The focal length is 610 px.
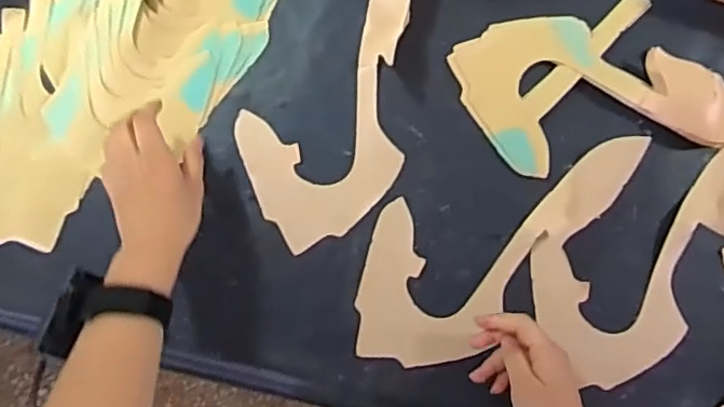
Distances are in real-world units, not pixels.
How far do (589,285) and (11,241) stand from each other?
558mm

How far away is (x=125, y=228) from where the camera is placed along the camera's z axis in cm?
53.6

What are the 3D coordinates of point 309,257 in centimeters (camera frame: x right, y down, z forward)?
(-4.8, 5.1, 60.7)

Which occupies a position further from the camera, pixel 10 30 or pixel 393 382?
pixel 10 30

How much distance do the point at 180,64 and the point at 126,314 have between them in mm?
258

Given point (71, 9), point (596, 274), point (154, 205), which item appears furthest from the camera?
point (71, 9)

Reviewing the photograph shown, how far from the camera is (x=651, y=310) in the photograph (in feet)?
1.874

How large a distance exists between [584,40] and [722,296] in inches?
11.50

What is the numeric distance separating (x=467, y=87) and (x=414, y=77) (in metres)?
0.056

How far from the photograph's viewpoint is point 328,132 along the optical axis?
61.8cm

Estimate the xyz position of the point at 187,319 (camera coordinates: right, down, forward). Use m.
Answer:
(-0.160, 0.107, 0.605)

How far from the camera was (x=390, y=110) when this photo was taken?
61.5 cm

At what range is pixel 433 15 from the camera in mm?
619

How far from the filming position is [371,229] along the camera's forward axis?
0.605 m

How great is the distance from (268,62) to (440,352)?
338 millimetres

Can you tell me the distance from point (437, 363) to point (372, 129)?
0.778 ft

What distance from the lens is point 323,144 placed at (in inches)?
24.32

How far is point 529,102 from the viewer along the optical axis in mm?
601

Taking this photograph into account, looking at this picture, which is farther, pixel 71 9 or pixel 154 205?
pixel 71 9

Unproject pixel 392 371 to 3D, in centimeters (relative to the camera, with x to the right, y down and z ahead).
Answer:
(3.2, 15.9, 58.8)

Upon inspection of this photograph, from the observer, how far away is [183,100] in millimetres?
622

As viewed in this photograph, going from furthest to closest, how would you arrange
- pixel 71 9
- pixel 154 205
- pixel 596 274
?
pixel 71 9, pixel 596 274, pixel 154 205
